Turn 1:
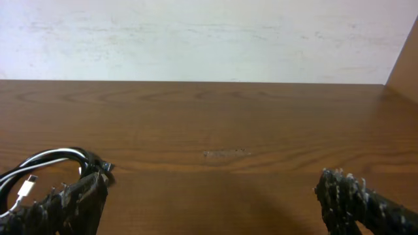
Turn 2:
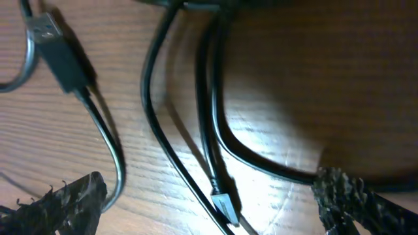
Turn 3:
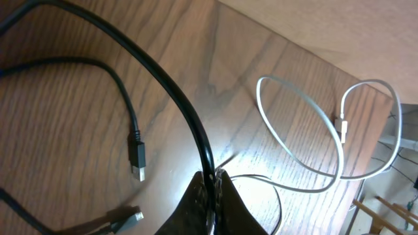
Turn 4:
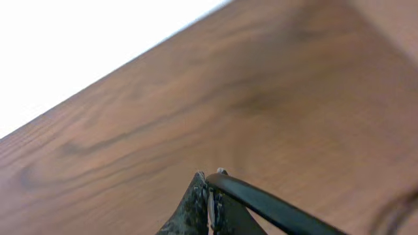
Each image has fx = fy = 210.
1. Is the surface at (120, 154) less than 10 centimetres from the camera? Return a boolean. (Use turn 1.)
false
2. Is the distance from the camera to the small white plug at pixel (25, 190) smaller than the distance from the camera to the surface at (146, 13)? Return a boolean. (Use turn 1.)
true
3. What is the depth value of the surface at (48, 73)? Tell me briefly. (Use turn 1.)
59.6 centimetres from the camera.
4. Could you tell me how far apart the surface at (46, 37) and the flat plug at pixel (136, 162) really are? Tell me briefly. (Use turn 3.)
Estimated: 11.9 centimetres.
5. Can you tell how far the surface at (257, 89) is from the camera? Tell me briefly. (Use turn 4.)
Maybe 23.7 centimetres.
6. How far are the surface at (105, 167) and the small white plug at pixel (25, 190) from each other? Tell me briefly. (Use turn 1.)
It comes to 9.4 centimetres.
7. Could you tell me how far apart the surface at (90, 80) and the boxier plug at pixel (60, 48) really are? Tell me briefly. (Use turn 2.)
2.1 centimetres
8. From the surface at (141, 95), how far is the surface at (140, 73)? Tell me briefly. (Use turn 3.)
The distance is about 1.8 centimetres.
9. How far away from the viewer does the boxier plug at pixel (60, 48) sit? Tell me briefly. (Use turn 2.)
Its depth is about 10.8 centimetres.
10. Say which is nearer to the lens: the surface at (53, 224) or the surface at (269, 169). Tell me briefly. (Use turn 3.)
Looks like the surface at (53, 224).
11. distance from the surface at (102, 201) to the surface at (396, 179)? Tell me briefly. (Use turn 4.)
That's roughly 29.8 centimetres.
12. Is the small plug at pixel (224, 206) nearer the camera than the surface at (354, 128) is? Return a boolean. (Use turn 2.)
false
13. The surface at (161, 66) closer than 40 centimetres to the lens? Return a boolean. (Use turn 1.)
false
